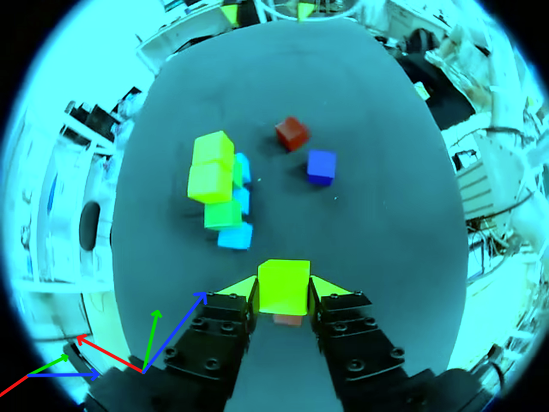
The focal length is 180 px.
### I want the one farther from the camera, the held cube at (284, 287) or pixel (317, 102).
pixel (317, 102)

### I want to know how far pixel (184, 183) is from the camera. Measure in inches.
approx. 10.0 inches

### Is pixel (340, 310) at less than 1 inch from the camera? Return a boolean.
false

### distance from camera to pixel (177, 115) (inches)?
approx. 11.6 inches

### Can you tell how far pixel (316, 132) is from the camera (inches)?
approx. 9.4 inches

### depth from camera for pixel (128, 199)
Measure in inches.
approx. 10.7 inches

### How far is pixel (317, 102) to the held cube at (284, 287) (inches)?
approx. 10.6 inches

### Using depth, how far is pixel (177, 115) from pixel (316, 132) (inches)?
approx. 11.4 inches

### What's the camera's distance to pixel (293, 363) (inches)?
approx. 7.1 inches

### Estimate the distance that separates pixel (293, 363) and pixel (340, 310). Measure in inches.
approx. 7.7 inches

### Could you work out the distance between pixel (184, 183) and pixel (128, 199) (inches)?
approx. 6.5 inches

